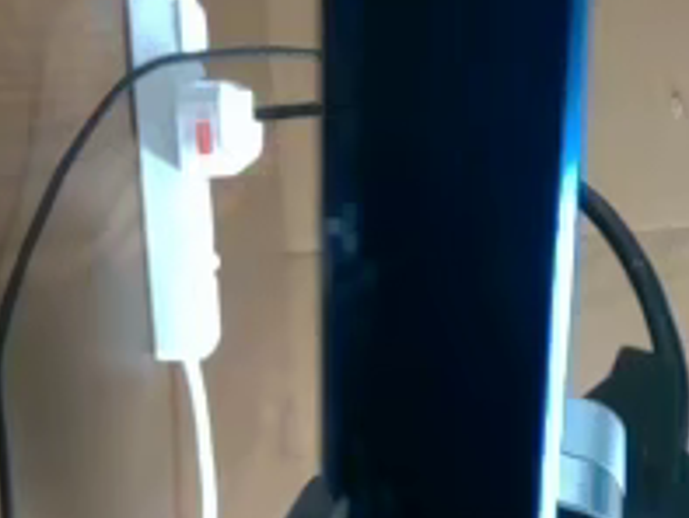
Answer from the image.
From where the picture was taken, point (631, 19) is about 96 cm away.
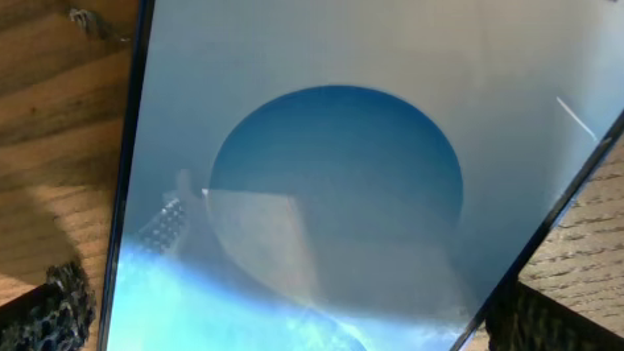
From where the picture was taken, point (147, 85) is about 7 cm away.
